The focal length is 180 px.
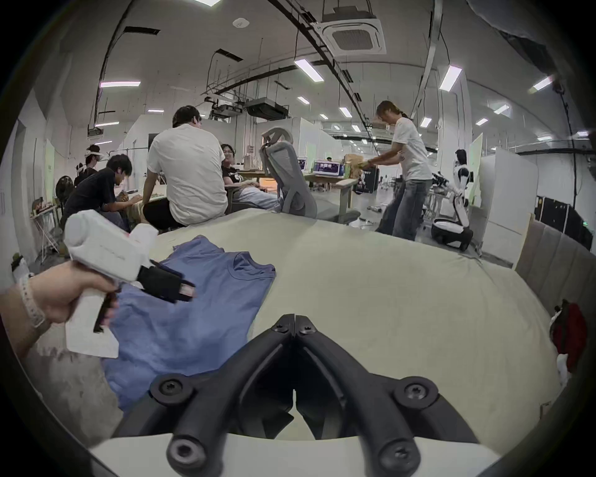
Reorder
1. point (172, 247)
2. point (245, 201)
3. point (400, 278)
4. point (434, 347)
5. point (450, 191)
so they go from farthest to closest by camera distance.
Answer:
point (450, 191) → point (245, 201) → point (172, 247) → point (400, 278) → point (434, 347)

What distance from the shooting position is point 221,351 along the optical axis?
262 millimetres

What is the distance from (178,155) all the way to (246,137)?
24.213 feet

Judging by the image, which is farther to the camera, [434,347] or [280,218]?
[280,218]

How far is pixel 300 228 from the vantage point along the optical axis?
93.8cm

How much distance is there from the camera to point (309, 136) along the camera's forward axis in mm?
6440

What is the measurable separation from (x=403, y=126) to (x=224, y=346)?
69.03 inches

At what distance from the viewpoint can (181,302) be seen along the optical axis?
35.3 cm

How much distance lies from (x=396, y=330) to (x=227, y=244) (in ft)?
2.172

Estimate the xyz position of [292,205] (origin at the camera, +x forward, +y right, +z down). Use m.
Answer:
(1.195, -0.041, -0.231)

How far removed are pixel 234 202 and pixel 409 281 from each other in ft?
5.018

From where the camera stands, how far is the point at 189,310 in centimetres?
34.1

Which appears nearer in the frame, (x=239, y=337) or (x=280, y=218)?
(x=239, y=337)

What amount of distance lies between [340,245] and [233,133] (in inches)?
319.53

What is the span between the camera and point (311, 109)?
6.507 meters

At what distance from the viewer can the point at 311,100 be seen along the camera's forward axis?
20.064ft

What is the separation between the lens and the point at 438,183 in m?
2.207

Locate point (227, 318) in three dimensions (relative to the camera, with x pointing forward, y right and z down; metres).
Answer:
(0.339, -0.153, 0.173)

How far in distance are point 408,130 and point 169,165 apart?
1.758 meters

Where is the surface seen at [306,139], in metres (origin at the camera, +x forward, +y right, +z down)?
(6.378, 0.322, -3.963)

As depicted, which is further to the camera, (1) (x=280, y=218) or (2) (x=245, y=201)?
(2) (x=245, y=201)

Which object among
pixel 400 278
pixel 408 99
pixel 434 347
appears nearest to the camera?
pixel 434 347

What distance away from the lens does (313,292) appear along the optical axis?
0.457 metres
